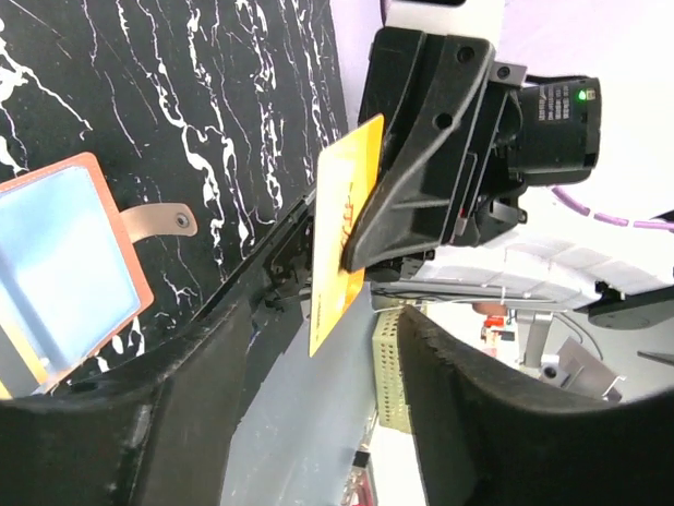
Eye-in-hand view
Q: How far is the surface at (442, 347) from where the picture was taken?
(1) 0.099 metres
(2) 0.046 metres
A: (1)
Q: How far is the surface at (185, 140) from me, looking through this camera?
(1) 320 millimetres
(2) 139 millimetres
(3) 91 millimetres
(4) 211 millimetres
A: (1)
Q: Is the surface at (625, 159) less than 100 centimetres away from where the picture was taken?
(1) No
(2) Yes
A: (2)
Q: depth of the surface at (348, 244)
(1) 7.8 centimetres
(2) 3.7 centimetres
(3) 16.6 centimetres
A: (3)
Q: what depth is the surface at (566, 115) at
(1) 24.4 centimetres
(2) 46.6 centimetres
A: (1)
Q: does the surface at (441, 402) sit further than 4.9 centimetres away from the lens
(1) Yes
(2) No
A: (1)
